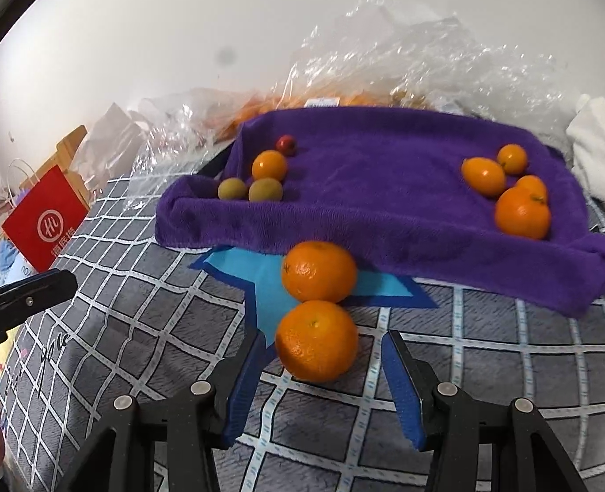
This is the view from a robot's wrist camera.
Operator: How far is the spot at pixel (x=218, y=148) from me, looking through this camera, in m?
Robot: approx. 0.347m
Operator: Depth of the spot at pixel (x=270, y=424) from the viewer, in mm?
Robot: approx. 109mm
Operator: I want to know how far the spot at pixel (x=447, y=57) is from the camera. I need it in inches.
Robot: approx. 11.0in
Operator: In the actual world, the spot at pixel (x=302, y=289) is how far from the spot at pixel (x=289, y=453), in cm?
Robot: approx. 8.2cm
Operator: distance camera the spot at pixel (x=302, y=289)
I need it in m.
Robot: approx. 0.138m
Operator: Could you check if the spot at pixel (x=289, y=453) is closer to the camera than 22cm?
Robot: yes
